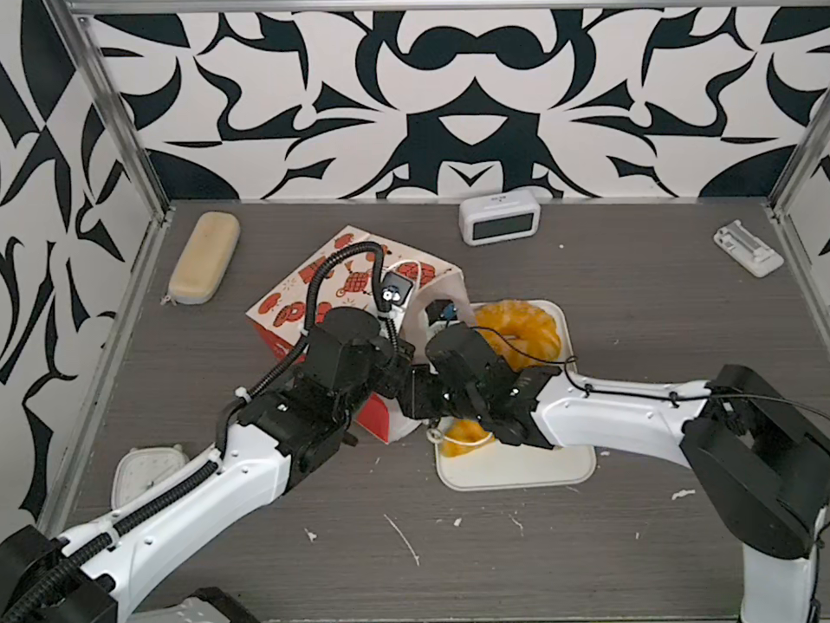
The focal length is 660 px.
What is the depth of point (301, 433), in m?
0.591
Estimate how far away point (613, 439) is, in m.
0.604
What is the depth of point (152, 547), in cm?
45.9
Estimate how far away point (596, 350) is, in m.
1.034
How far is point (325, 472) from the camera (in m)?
0.617
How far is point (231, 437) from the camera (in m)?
0.568
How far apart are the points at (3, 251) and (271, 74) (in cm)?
47.0
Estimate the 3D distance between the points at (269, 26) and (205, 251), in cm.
38.3
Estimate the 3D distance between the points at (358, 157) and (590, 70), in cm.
43.0
